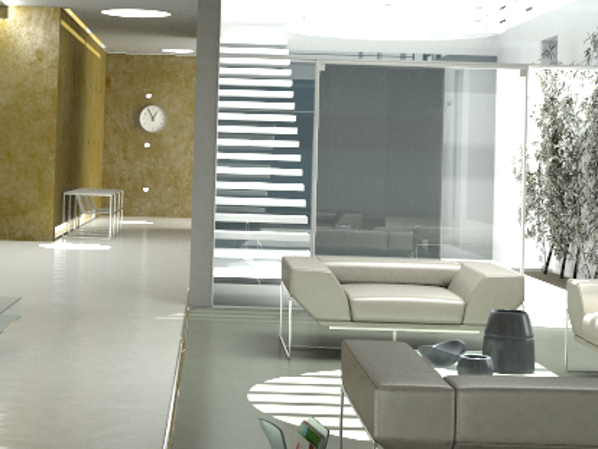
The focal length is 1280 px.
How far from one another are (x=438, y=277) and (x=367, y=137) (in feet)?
7.31

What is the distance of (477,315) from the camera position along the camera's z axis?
26.9 ft

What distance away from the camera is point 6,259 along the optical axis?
1473cm

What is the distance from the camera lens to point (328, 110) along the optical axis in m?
10.8

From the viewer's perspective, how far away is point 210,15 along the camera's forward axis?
1070cm

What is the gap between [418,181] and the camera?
428 inches

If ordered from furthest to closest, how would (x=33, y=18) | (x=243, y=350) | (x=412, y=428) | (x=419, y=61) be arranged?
(x=33, y=18)
(x=419, y=61)
(x=243, y=350)
(x=412, y=428)

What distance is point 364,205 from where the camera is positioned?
10844 millimetres

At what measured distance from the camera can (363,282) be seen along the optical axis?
29.2ft

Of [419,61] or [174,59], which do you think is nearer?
[419,61]

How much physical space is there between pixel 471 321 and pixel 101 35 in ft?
48.7

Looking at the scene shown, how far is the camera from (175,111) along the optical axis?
25.7 metres

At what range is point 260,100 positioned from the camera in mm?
10772

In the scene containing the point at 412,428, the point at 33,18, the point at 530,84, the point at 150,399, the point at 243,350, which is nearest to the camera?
the point at 412,428

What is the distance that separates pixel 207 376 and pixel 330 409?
1073 millimetres

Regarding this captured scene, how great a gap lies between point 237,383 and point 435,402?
10.9 ft

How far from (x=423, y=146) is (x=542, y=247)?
4.54 metres

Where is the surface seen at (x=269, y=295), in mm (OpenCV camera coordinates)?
(-253, 591, 10864)

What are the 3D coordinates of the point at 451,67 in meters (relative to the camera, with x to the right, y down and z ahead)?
(1.28, -1.33, 10.81)

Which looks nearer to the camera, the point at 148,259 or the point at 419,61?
the point at 419,61

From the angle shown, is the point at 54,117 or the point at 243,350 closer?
the point at 243,350

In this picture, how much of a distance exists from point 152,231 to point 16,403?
14.6 m

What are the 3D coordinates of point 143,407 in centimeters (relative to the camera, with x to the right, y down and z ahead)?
(-78, 91, 643)
